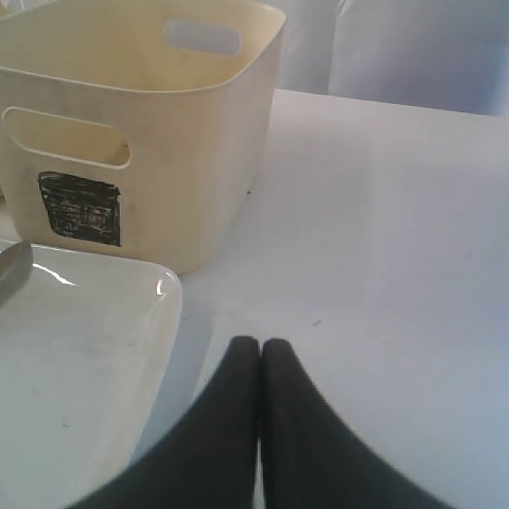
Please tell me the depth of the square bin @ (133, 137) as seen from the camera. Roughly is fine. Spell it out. Three hundred millimetres.
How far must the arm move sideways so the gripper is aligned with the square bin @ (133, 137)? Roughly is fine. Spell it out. Left seventy millimetres.
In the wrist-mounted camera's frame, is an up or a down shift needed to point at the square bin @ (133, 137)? Up.
